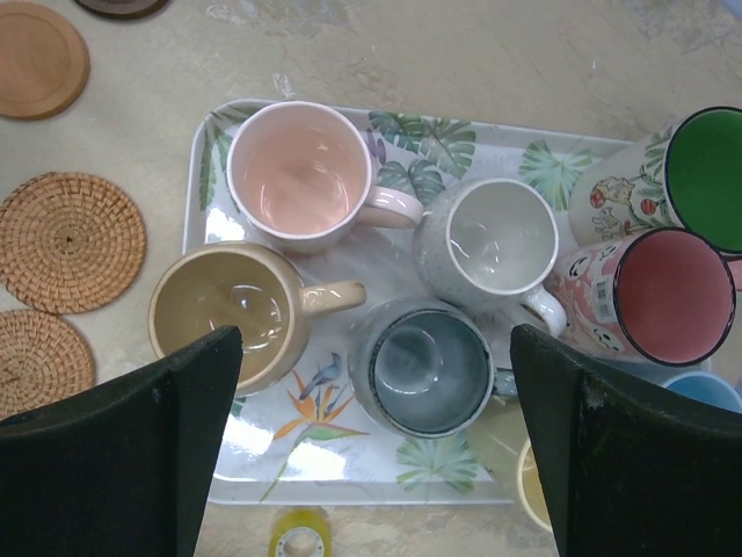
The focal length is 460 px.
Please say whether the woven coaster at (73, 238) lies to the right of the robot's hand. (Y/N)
N.
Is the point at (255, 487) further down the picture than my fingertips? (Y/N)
Y.
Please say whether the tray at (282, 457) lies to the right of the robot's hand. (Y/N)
N.
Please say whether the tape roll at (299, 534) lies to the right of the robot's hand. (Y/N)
N.
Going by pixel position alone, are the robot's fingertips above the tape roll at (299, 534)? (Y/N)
Y.
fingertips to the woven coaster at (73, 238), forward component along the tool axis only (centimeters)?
Around 15.8 cm forward.
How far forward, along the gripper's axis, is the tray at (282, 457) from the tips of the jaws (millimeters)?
Approximately 35 mm.
